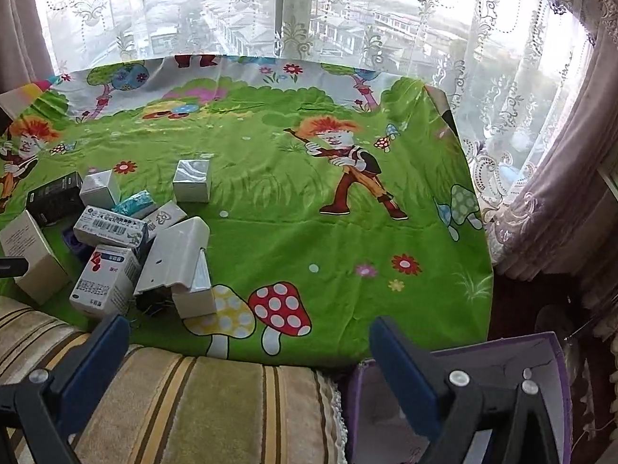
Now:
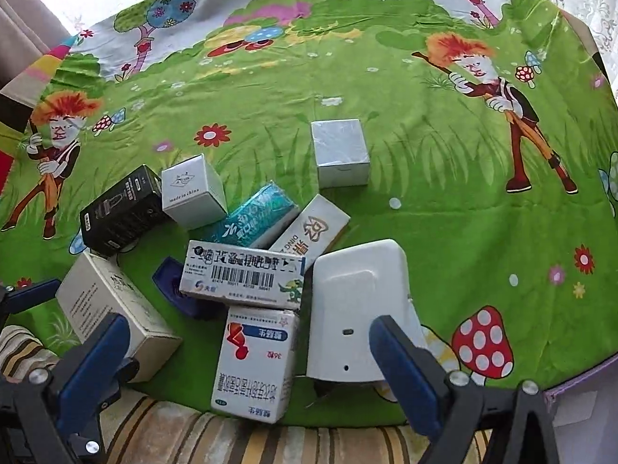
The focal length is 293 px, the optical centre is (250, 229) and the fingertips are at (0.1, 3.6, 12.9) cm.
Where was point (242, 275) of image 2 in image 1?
[109, 225]
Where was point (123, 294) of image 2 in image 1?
[41, 235]
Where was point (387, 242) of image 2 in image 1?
[195, 218]
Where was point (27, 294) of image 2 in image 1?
out of view
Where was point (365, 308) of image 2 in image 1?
[172, 249]
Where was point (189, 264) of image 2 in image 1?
[83, 216]
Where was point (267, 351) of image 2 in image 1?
[110, 267]
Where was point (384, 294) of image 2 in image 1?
[183, 241]
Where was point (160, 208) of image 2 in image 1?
[78, 195]
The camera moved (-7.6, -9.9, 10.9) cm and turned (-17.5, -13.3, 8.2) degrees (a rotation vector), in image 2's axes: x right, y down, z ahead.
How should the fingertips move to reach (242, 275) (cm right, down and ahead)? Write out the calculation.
Match in image 1: (109, 225)
Lens distortion: small
With the camera's turn undone = (109, 225) rotated by (17.5, 13.3, -8.2) degrees = (176, 151)
Parallax in y = 151 - 275 = -124 px
Pixels from centre = 151 - 229 = -78 px
Depth = (focal length · move down - pixels from centre · move ahead) / parallax = (293 · (-9.9) - (-78) · 10.9) / (-124) = (-2900.7 - (-850.2)) / (-124) = -2050.5 / (-124) = 16.5 cm
Right of the camera = (x - centre x) · depth / focal length = (242 - 250) · 16.5 / 293 = -0.5 cm
Down from the camera = (y - centre y) · depth / focal length = (275 - 229) · 16.5 / 293 = 2.6 cm
From the fingertips = (right, down, depth) - fingertips = (-0.5, 2.6, 16.5) - (0.1, 3.6, 12.9) = (-0.6, -1.0, 3.6) cm
Is that point where the fingertips would close? no
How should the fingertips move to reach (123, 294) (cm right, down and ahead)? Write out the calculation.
Match in image 1: (41, 235)
Lens distortion: large, but it has little effect on this depth
With the camera's turn undone = (41, 235) rotated by (17.5, 13.3, -8.2) degrees = (123, 171)
Parallax in y = 171 - 294 = -123 px
Pixels from centre = 171 - 229 = -58 px
Depth = (focal length · move down - pixels from centre · move ahead) / parallax = (293 · (-9.9) - (-58) · 10.9) / (-123) = (-2900.7 - (-632.2)) / (-123) = -2268.5 / (-123) = 18.4 cm
Right of the camera ≈ -8.8 cm
Down from the camera ≈ 4.5 cm
From the fingertips = (right, down, depth) - fingertips = (-8.8, 4.5, 18.4) - (0.1, 3.6, 12.9) = (-8.9, 0.9, 5.5) cm
Is that point where the fingertips would close? no
